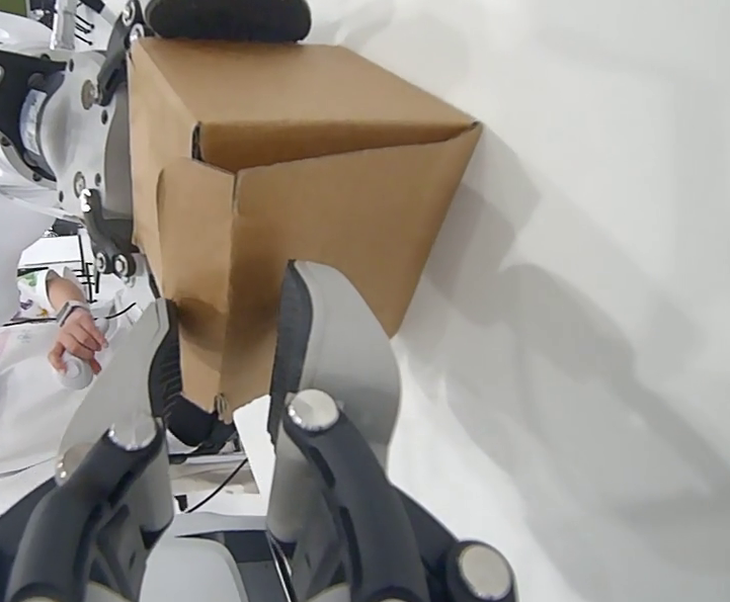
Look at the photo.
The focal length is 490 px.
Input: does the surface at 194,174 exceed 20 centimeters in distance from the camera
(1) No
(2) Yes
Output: (1)
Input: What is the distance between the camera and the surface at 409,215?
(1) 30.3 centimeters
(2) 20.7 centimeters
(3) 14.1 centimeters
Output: (3)
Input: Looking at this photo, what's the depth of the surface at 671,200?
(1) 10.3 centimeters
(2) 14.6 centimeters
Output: (1)
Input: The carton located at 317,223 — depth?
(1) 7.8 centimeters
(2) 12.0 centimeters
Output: (2)
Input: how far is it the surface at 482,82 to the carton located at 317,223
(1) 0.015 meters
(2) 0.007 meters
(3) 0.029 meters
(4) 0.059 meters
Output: (4)
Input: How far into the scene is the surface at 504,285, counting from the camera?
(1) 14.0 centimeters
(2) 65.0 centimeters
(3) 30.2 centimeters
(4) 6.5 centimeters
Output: (1)
